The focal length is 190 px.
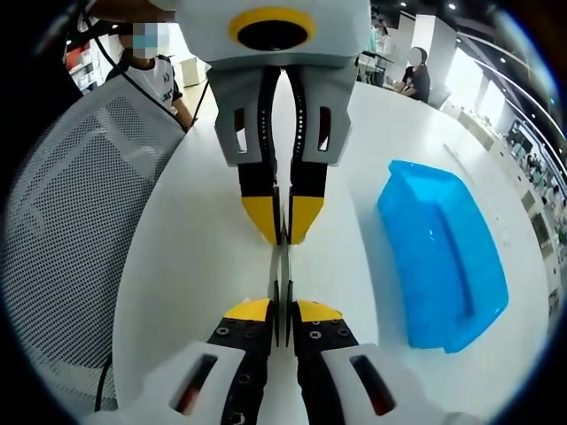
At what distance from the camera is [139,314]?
104mm

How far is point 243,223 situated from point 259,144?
81 millimetres

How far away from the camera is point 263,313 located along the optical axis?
0.085 metres

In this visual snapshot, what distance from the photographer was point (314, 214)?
124mm

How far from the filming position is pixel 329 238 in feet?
0.520

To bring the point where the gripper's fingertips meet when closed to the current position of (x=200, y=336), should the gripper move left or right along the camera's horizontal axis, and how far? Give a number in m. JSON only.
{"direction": "left", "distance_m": 0.064}

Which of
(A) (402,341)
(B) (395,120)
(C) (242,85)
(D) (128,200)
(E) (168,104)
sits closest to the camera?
(C) (242,85)

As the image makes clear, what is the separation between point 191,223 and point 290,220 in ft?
0.312

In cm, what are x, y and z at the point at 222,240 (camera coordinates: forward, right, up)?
(15.2, -5.3, -2.0)

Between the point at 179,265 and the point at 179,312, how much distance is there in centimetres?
4.0

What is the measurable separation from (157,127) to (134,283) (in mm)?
212

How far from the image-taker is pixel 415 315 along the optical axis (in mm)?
105

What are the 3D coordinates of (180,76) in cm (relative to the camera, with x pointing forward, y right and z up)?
(243.4, -203.3, 271.9)

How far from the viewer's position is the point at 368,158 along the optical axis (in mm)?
233

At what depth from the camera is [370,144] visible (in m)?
0.259

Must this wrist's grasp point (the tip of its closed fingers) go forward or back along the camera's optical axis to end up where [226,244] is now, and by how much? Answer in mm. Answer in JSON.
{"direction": "forward", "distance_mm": 24}

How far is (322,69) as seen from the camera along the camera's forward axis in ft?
0.248

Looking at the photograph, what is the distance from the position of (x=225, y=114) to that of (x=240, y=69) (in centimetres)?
2.9

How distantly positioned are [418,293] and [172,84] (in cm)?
98.6

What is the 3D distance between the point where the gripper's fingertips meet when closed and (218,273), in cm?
6.0

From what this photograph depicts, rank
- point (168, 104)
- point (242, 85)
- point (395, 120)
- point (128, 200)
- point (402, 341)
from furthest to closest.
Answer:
point (168, 104) > point (395, 120) > point (128, 200) > point (402, 341) > point (242, 85)

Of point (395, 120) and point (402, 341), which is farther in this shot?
point (395, 120)

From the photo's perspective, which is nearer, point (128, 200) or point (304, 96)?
point (304, 96)

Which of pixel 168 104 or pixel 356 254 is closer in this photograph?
pixel 356 254

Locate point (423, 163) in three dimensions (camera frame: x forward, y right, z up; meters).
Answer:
(0.248, 0.238, 0.092)

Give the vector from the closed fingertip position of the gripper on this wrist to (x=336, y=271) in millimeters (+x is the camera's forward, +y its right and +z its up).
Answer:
(15, 36, 18)

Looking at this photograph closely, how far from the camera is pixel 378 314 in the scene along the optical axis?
0.390 ft
